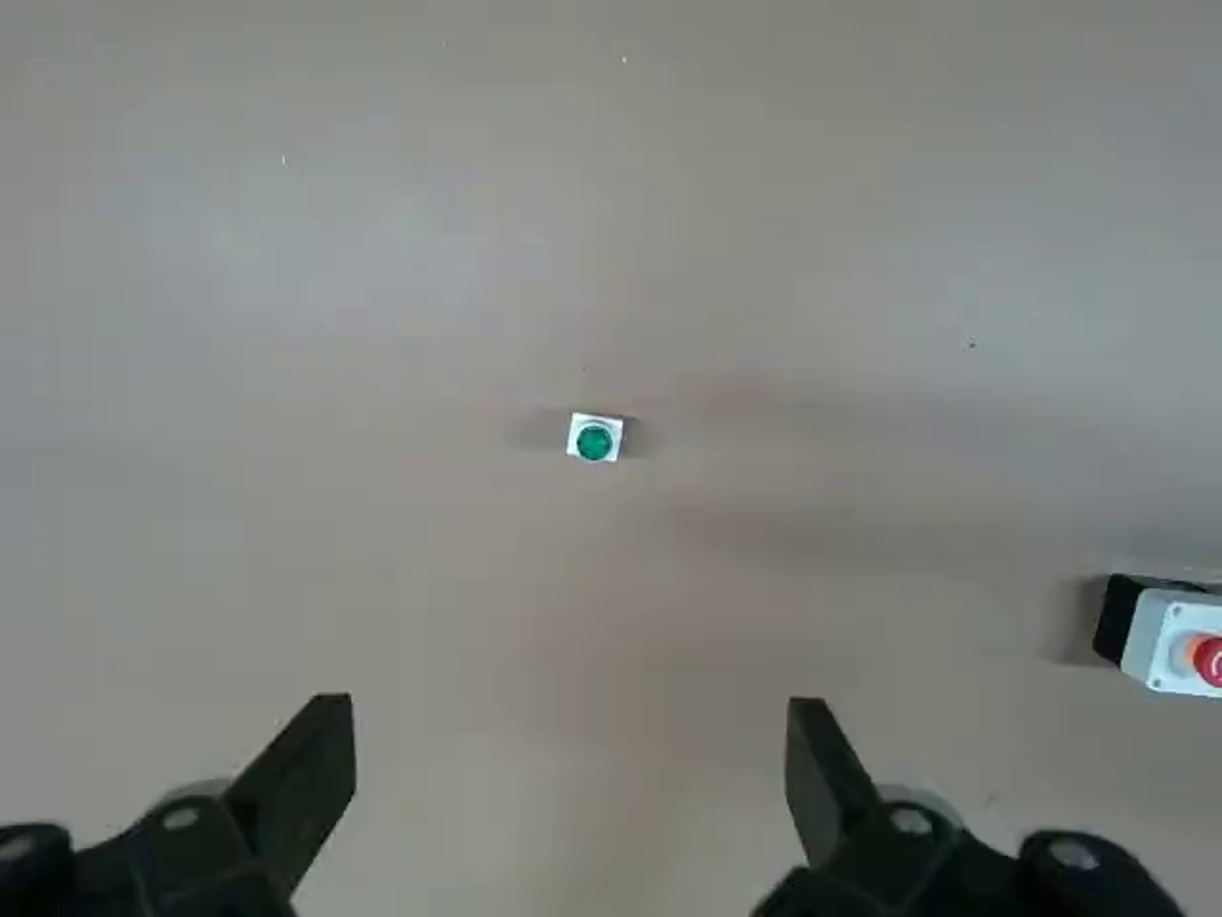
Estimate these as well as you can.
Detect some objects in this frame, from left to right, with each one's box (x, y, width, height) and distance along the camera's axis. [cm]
white cube: [567, 413, 57, 51]; 50.9 cm
emergency stop button box: [1092, 575, 130, 124]; 54.5 cm

